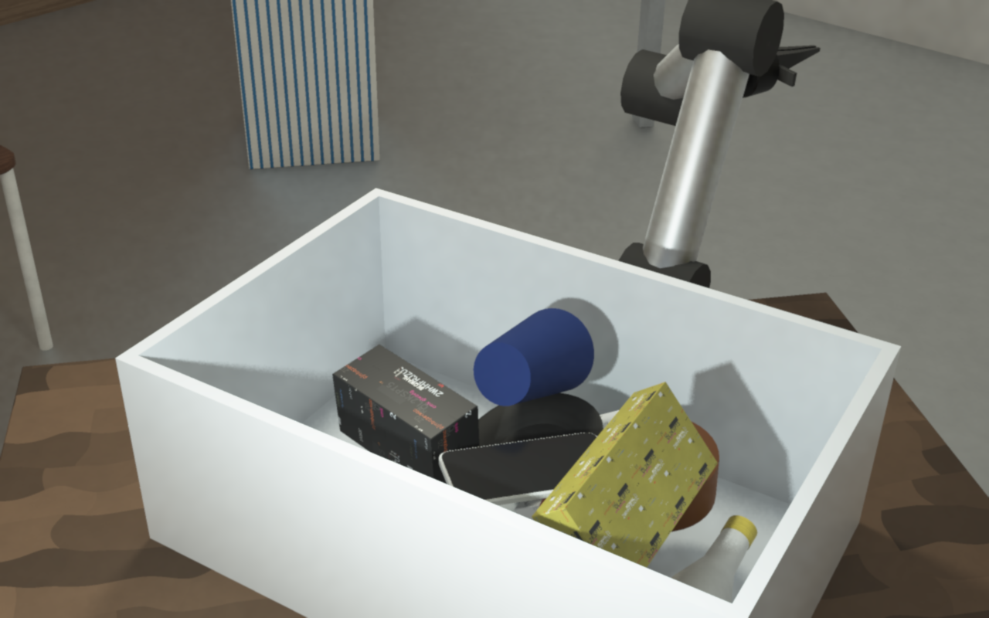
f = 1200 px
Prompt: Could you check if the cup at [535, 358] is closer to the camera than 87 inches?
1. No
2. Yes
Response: 2

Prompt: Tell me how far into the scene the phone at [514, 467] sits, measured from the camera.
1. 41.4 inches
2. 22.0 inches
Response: 1

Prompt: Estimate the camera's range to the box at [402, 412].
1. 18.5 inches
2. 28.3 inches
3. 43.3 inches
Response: 3

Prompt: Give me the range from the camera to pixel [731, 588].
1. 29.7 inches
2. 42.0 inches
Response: 2

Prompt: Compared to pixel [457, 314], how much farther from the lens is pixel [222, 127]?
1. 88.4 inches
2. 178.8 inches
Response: 1

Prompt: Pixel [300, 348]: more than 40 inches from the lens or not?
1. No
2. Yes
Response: 2

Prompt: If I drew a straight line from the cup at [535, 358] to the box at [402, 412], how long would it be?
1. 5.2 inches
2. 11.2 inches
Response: 1

